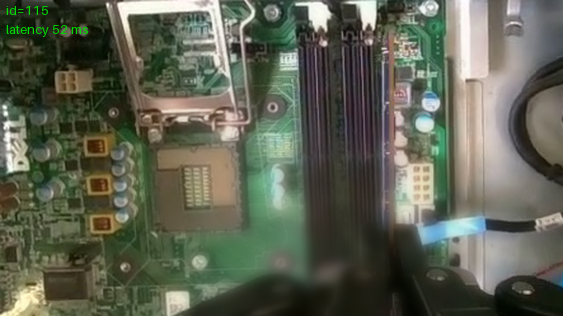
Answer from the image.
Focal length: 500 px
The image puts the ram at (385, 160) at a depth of 22.7 cm.
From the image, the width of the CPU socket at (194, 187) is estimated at 4.0 cm.
